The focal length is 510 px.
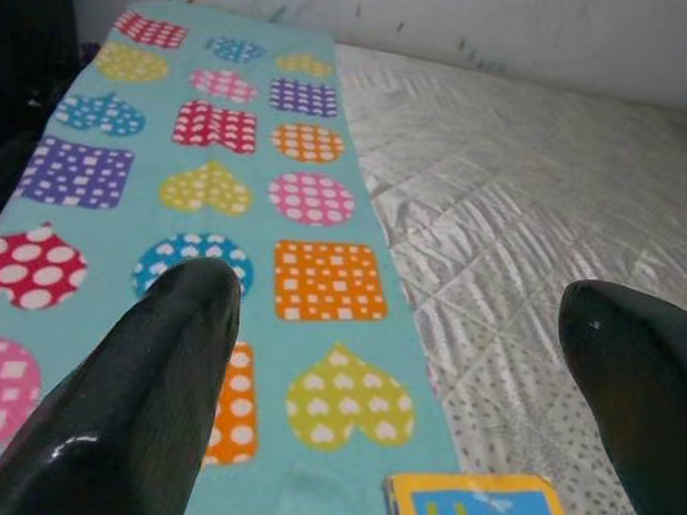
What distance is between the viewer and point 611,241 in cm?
82.2

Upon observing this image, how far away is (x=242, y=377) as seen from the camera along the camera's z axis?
1.600 ft

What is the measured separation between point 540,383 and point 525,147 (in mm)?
633

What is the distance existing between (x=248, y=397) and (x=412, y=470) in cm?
16.2

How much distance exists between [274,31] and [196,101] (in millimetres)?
426

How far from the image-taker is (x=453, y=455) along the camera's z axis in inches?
18.21

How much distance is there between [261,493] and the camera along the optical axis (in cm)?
40.3

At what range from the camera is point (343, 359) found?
526 millimetres

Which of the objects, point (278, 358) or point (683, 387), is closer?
point (683, 387)

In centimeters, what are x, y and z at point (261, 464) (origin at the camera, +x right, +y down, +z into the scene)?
(-6.8, 17.2, 42.2)

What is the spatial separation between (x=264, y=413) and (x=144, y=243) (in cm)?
26.3

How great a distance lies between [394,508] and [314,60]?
0.965m

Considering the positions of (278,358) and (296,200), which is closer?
(278,358)

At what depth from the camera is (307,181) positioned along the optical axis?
767mm

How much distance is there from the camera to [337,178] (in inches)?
31.17

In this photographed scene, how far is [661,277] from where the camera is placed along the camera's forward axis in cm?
77.0

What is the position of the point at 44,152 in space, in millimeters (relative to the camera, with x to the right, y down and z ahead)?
(-388, -136, 680)

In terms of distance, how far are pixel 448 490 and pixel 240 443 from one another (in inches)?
7.18

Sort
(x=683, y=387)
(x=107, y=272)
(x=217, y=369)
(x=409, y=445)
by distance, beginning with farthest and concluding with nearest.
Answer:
(x=107, y=272), (x=409, y=445), (x=217, y=369), (x=683, y=387)

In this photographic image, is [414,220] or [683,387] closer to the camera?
[683,387]

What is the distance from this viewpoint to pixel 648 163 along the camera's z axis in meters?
1.141

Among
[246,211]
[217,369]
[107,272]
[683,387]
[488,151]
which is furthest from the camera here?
[488,151]

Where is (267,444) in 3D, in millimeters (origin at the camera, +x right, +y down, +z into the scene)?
(-65, 161, 438)
